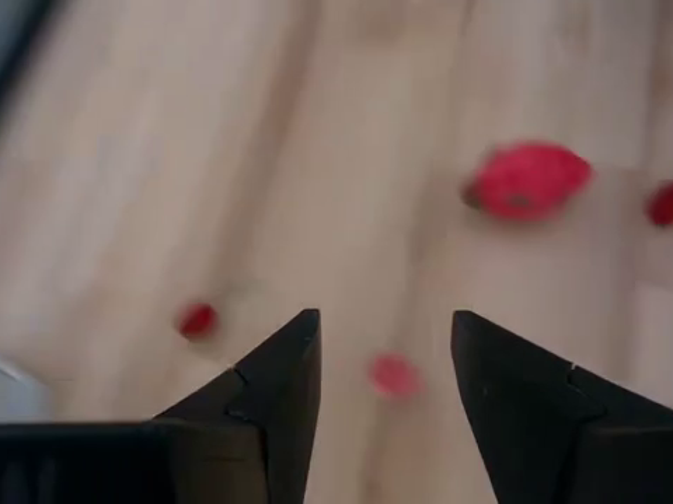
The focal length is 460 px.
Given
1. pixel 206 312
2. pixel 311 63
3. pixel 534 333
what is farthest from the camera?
pixel 311 63

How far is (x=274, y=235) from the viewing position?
328 millimetres

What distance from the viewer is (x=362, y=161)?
0.335 m

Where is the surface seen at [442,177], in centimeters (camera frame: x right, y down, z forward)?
(7.4, -5.3, 31.9)

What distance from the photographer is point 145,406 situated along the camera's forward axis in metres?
0.305

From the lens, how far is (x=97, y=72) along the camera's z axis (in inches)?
16.42

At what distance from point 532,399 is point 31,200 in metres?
0.428

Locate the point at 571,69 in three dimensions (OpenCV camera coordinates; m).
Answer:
(0.172, -0.134, 0.328)

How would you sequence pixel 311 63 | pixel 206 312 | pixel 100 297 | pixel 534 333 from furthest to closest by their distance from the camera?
pixel 311 63
pixel 100 297
pixel 206 312
pixel 534 333

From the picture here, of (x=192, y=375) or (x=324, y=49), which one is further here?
(x=324, y=49)

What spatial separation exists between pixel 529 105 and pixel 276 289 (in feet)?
0.733

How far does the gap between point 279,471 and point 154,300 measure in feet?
0.950

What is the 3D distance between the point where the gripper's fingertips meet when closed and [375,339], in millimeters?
186

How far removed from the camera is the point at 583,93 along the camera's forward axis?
1.049ft

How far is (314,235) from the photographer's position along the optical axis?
322 millimetres

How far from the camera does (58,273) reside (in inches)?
13.90

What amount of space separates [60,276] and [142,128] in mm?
137

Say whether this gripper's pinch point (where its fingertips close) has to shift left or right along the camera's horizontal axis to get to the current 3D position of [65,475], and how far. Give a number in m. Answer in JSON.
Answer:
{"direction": "left", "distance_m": 0.034}

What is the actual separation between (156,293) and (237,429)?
30.2cm

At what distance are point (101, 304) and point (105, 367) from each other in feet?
0.155

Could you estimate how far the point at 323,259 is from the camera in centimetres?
31.5

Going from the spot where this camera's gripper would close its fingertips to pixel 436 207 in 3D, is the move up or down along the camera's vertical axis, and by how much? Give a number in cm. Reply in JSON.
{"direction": "up", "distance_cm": 5.1}

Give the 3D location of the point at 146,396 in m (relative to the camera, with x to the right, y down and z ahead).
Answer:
(-0.128, 0.098, 0.307)

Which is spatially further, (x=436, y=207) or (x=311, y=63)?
(x=311, y=63)

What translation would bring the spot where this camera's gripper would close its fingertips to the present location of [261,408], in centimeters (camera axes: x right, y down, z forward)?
(-2.3, 0.1, -4.7)

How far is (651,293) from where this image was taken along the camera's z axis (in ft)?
0.880

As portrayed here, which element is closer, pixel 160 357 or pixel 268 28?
pixel 160 357
